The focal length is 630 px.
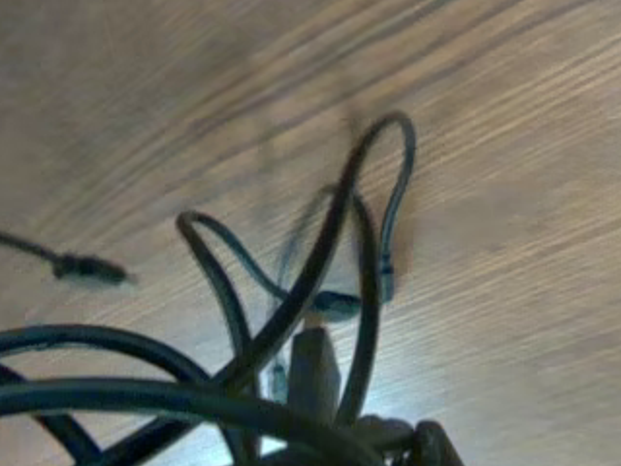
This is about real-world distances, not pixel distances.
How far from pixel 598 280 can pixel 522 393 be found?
54 millimetres

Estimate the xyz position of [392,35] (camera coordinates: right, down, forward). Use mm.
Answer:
(27, -63, 199)

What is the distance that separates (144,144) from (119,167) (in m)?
0.016

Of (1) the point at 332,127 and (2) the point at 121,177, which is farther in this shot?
(2) the point at 121,177

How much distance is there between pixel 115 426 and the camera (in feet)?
1.045

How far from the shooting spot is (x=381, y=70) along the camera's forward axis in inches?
8.05

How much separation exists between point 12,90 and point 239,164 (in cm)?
9.9

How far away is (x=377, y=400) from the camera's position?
255 millimetres

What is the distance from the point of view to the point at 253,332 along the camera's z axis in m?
0.266

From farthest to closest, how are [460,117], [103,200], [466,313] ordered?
[103,200]
[466,313]
[460,117]

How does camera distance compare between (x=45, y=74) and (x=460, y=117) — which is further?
(x=45, y=74)

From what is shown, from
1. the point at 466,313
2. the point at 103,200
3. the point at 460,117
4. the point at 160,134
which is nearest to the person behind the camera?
the point at 460,117

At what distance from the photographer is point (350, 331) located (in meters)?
0.246

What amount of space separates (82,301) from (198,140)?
0.102 meters

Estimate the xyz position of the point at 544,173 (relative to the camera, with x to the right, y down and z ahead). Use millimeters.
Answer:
(76, -19, 196)

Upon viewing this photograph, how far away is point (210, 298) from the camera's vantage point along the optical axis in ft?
0.875

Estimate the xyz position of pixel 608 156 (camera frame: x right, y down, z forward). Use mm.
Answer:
(94, -24, 186)

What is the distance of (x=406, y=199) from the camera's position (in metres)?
0.218

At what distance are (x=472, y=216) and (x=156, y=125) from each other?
0.122 meters

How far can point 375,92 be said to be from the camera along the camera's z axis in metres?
0.208

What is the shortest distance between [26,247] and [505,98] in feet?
0.707

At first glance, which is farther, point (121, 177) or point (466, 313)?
point (121, 177)

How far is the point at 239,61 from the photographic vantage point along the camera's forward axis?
22.3 cm
